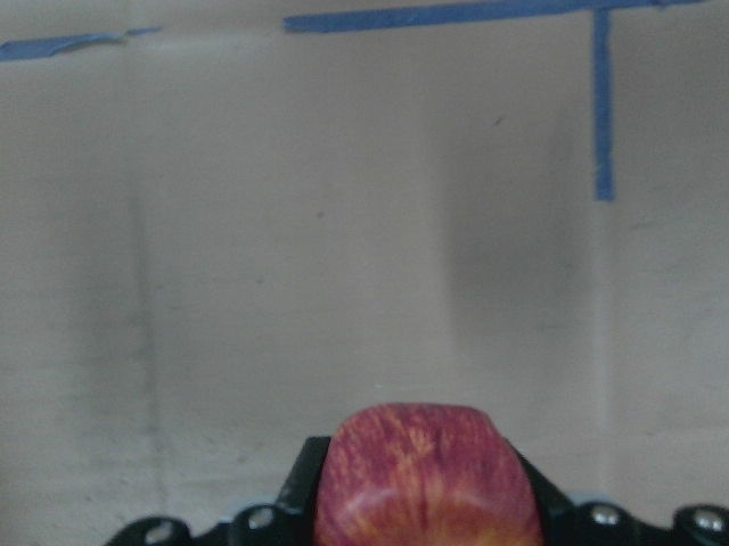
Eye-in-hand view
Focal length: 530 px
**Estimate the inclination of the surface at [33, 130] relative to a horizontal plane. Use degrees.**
0°

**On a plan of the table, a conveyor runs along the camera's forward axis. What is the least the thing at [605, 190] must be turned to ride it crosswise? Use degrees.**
87°

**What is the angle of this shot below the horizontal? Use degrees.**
86°

